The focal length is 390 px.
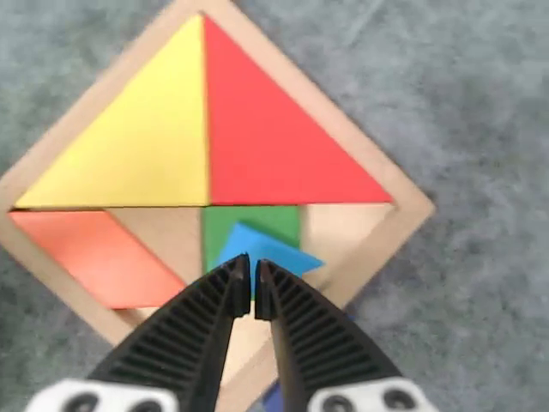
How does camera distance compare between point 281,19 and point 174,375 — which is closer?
point 174,375

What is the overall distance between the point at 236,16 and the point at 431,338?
144 millimetres

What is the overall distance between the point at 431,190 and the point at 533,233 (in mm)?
44

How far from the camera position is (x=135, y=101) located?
0.141m

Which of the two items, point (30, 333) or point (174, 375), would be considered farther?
point (30, 333)

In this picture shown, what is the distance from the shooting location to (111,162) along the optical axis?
0.141m

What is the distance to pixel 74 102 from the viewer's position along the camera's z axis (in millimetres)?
150

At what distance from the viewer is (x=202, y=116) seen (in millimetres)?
141

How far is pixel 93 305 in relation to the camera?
14.2 cm

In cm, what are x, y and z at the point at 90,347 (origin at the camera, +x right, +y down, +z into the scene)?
(-6.8, 5.6, 14.9)

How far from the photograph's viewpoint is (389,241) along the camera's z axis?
0.148 meters

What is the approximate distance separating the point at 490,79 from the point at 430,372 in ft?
0.386

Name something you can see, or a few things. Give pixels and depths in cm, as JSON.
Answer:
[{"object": "tilted blue triangle", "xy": [279, 254], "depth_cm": 14.4}]

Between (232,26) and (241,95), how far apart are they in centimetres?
2.5

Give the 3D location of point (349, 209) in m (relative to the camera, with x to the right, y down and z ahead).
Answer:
(0.031, 0.003, 0.150)

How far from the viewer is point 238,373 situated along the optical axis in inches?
5.95

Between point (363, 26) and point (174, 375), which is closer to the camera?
point (174, 375)

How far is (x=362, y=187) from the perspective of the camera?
0.473 ft
